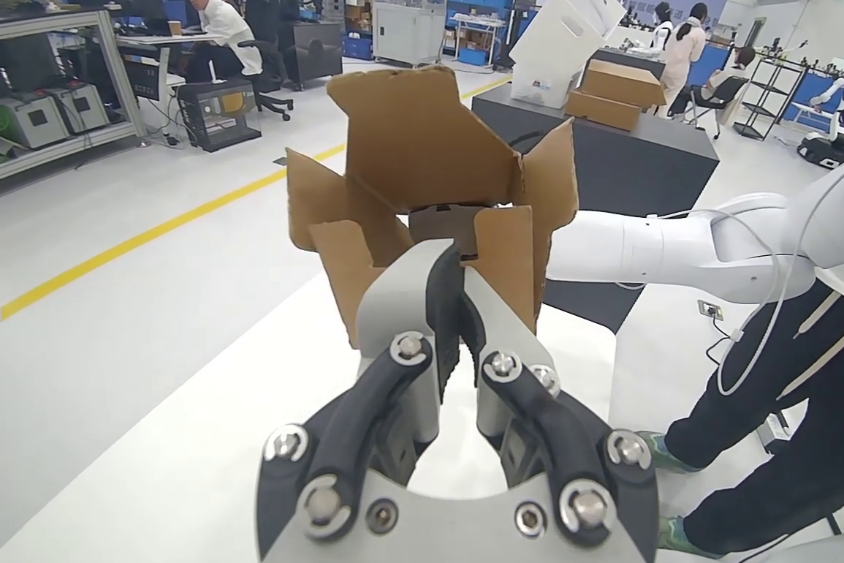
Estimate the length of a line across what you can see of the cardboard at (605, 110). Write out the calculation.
Actual span ≈ 21.2 cm
Opposite edges: (567, 100), (637, 119)
Span in the image = √((637 - 567)² + (119 - 100)²) = 73 px
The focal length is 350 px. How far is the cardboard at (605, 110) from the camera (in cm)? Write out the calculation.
Distance = focal length × actual span / span in the image = 350 × 21.2 / 73 = 101.6 cm
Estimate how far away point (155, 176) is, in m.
2.190
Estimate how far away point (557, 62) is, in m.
1.037
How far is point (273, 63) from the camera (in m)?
3.012
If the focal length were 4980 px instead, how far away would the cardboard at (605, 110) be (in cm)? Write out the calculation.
Distance = focal length × actual span / span in the image = 4980 × 21.2 / 73 = 1446.2 cm
